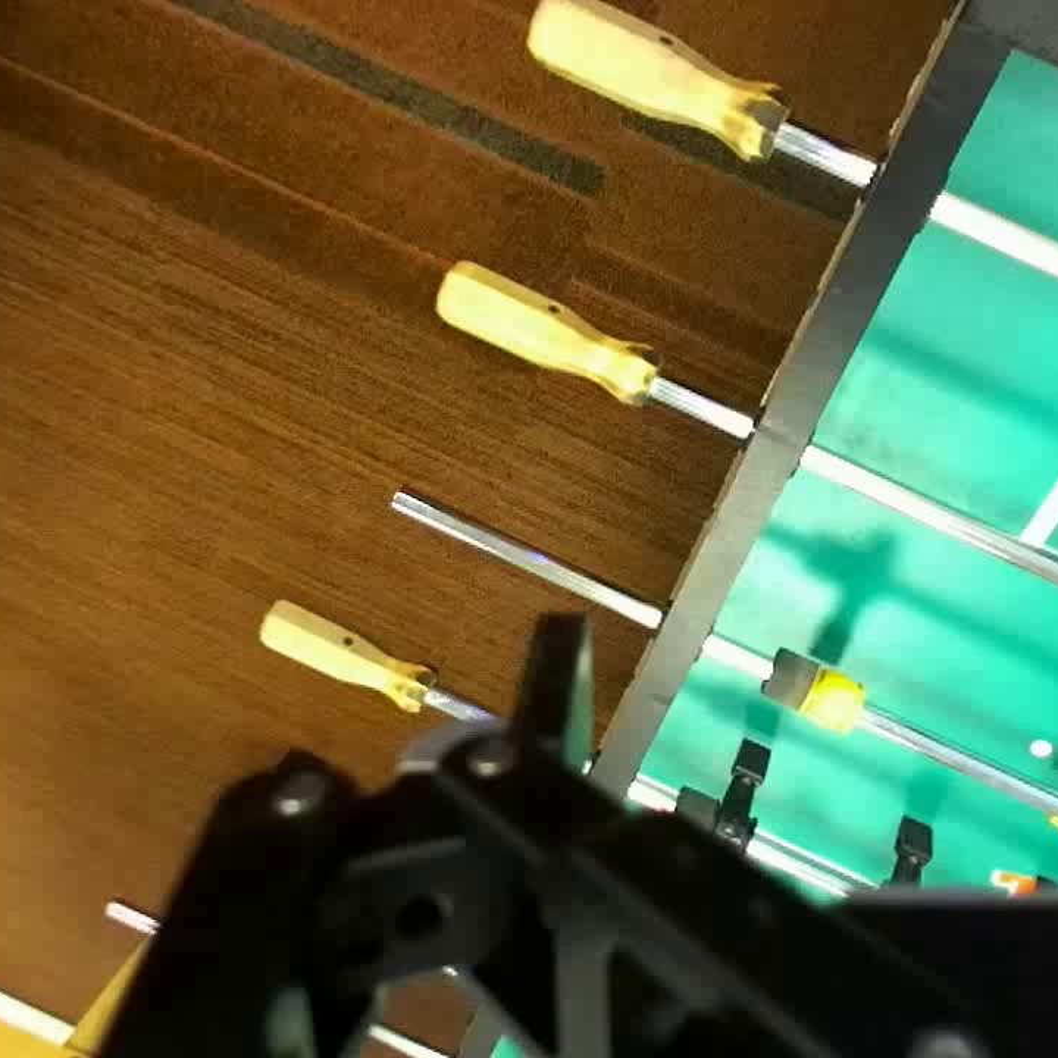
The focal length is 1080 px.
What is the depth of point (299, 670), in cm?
200.7
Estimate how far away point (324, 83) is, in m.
1.403
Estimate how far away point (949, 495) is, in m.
0.684
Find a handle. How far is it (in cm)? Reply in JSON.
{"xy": [492, 306], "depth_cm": 57.6}
